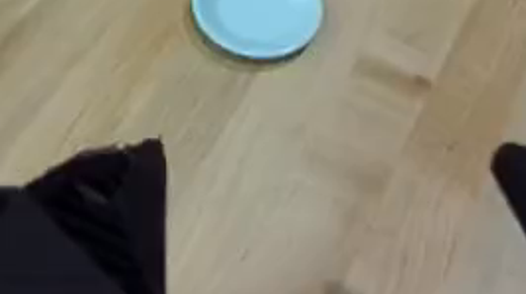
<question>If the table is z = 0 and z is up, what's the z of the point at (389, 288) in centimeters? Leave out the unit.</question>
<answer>0.0</answer>
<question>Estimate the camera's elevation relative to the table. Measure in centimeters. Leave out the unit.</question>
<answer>34.8</answer>
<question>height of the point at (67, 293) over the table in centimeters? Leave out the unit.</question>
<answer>25.4</answer>
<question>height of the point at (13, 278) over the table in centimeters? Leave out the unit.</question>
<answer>25.1</answer>
